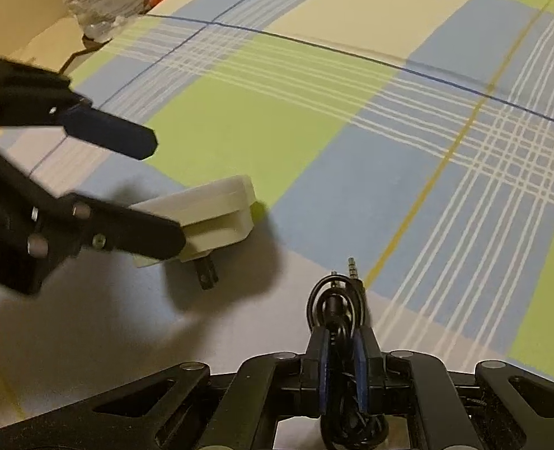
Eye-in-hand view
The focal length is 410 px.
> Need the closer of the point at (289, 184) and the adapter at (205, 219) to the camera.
adapter at (205, 219)
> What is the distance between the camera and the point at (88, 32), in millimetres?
1005
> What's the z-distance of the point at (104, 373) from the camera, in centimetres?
20.2
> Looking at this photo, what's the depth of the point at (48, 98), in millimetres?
184
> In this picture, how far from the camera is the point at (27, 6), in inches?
49.4
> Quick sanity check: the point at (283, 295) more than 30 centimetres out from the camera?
No.
